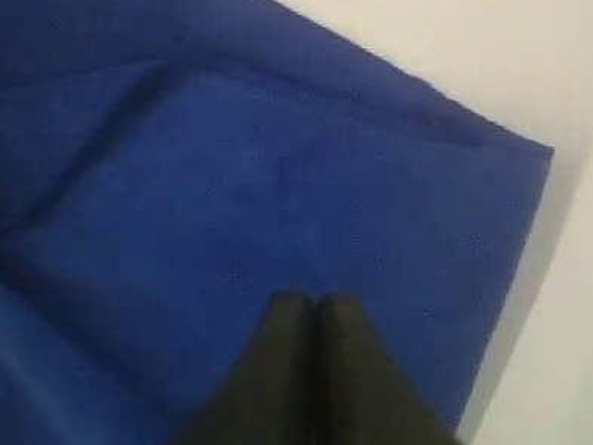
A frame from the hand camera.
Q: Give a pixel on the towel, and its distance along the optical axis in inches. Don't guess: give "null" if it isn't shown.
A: (208, 217), 10 inches
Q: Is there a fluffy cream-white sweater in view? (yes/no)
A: no
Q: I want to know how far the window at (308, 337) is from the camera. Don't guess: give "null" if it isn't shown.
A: null
